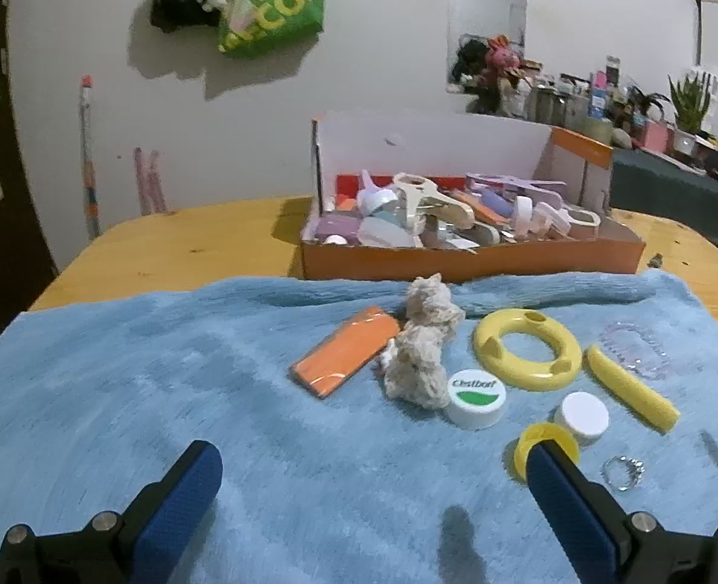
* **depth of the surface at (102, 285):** 33.0 cm
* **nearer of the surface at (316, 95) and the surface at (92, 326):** the surface at (92, 326)
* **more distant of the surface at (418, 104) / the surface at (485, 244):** the surface at (418, 104)
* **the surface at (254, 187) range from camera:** 127.7 cm
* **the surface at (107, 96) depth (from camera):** 96.5 cm
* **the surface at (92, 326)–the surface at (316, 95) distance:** 112.4 cm
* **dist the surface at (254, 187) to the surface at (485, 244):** 115.6 cm
